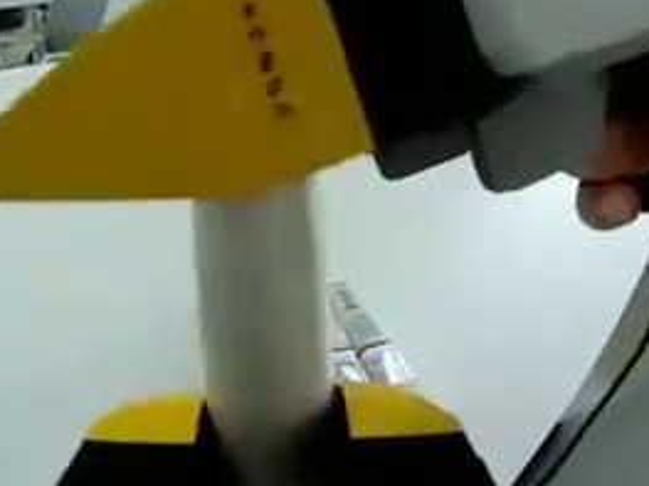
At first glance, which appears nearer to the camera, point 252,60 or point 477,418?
point 252,60

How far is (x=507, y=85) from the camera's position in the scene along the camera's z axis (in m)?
0.063

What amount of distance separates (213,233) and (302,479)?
5.4cm

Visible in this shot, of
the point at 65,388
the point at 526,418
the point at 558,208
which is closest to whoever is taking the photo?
the point at 65,388

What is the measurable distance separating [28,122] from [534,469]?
37.6cm

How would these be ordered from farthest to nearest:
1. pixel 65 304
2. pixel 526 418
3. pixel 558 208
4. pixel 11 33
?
pixel 11 33 > pixel 558 208 > pixel 65 304 > pixel 526 418

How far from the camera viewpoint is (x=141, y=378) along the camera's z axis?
0.362 m

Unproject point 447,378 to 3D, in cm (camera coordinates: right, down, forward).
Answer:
(9.9, 11.1, 40.2)

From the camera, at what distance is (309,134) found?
2.32 inches

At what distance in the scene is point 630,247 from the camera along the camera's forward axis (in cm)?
60.1

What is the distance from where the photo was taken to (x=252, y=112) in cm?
5.8

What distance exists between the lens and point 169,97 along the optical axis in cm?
5.7

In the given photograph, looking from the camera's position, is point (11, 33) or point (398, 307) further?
point (11, 33)

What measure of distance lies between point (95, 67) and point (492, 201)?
0.675 metres

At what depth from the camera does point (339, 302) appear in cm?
42.1

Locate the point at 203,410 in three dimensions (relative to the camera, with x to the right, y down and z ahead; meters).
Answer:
(-0.024, 0.035, 0.102)

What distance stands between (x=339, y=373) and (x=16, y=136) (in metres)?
0.325

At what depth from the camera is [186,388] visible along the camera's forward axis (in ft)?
1.190

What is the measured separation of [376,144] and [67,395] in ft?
1.157

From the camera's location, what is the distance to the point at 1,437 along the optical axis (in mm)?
287

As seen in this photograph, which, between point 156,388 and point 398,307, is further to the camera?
point 398,307

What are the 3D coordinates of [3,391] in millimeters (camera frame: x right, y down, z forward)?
(-228, 119, 320)

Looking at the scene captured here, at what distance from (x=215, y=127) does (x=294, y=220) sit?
2.9 centimetres
